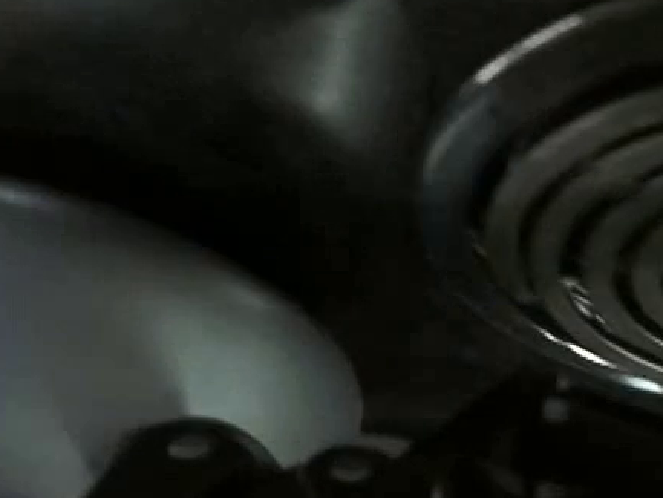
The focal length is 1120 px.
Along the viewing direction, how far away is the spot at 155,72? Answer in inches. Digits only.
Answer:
10.2
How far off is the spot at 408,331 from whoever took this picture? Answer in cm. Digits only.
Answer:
34.9
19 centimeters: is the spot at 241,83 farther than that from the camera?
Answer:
Yep
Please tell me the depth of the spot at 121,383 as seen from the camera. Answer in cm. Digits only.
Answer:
26.9
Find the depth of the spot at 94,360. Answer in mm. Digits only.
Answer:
269
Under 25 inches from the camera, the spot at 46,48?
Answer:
Yep
